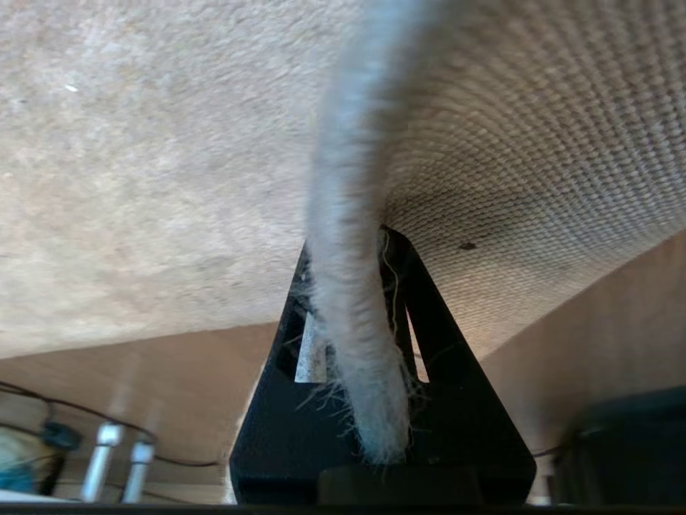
estimated 3D distance, pixel 550,341 to pixel 517,395: 16.4 centimeters
estimated 3D distance, pixel 321,43 to pixel 595,413: 62.2 centimeters
estimated 3D distance, pixel 674,305 to pixel 251,354: 43.4 centimeters
